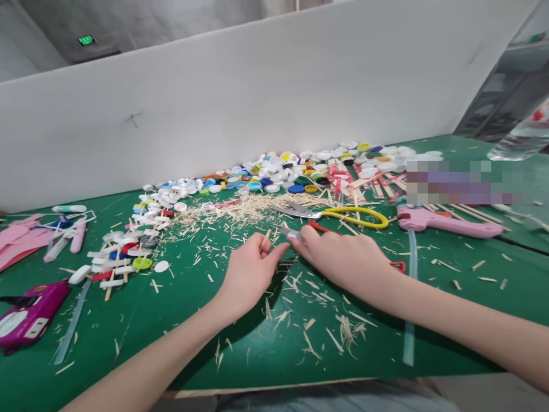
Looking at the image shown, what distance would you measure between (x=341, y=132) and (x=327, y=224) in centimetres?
44.1

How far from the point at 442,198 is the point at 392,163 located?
265 millimetres

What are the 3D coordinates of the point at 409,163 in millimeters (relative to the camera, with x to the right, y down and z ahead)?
(464, -196, 731)

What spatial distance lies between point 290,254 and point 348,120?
0.582 meters

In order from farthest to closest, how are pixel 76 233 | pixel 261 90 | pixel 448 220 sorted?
pixel 261 90 → pixel 76 233 → pixel 448 220

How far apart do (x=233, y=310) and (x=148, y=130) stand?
66.7 cm

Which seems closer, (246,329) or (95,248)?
(246,329)

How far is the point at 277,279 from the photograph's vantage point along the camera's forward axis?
27.3 centimetres

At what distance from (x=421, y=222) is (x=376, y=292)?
0.647 feet

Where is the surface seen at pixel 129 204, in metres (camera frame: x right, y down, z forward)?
(-0.466, -0.006, 0.506)

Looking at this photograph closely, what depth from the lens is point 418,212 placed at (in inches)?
13.62

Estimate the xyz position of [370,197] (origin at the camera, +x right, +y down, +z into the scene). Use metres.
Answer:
(0.199, -0.025, 0.429)

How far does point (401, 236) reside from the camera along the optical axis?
0.336 metres

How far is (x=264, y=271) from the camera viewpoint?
0.748ft

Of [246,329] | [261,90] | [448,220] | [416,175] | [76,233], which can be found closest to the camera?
[246,329]

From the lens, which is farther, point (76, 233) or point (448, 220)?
point (76, 233)

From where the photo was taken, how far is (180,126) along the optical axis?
1.710ft

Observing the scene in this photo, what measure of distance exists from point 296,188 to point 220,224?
224mm

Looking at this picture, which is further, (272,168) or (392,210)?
(272,168)

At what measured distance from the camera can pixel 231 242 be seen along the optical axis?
340mm

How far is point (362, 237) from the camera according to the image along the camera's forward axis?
247 mm

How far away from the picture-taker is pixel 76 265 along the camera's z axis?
31.6 centimetres

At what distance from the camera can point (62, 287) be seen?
261 mm
